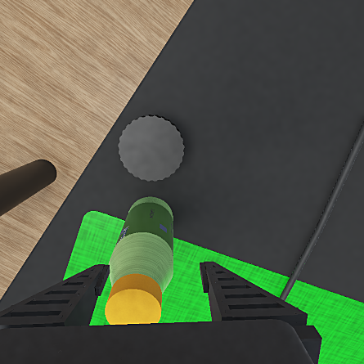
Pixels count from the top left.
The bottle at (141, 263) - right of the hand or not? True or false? false
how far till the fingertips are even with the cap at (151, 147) 4.2 inches
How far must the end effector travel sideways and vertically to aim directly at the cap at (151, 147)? left: 0.3 inches, then up: 1.7 inches
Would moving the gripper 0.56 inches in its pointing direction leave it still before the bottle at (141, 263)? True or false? true
